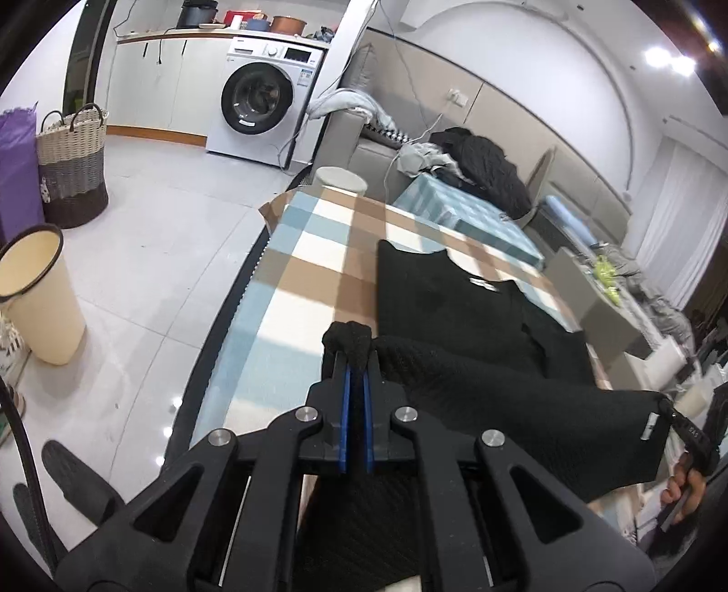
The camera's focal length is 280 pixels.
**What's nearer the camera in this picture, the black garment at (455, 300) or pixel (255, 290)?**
pixel (255, 290)

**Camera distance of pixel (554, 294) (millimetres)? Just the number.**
603

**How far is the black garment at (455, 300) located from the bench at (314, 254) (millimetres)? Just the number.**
209

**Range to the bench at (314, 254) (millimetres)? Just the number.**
381

